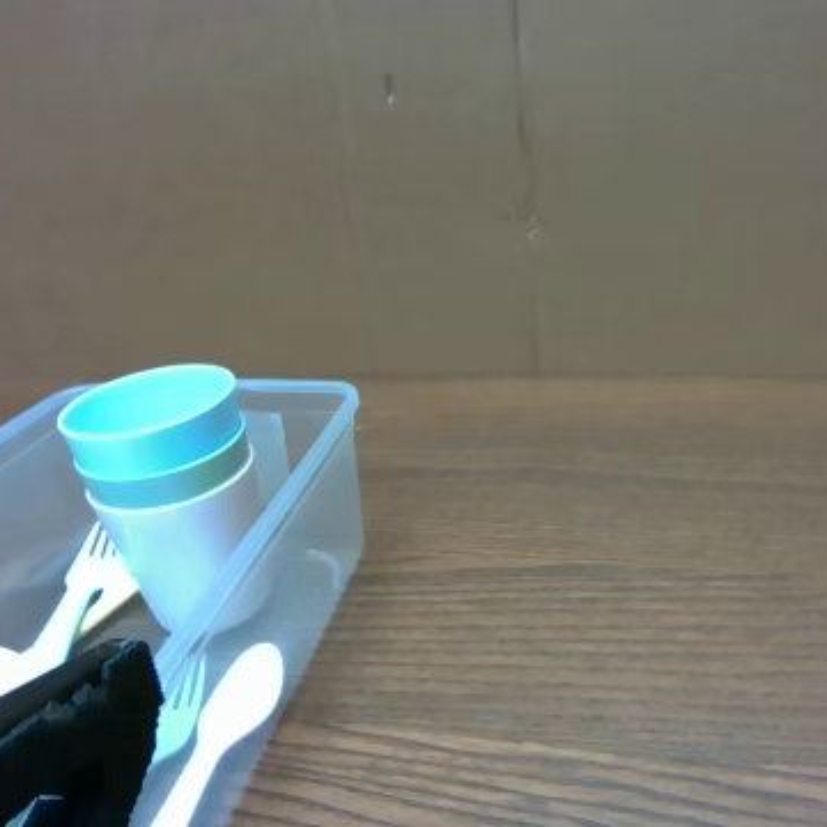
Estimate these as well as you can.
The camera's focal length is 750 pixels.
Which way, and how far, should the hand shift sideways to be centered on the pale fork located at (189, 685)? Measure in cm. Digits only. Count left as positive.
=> 10.2
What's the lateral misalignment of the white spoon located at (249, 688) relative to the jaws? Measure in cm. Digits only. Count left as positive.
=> 10.8
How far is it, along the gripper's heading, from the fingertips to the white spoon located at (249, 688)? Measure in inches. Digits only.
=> 6.5
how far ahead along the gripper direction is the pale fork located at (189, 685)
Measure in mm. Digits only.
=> 110
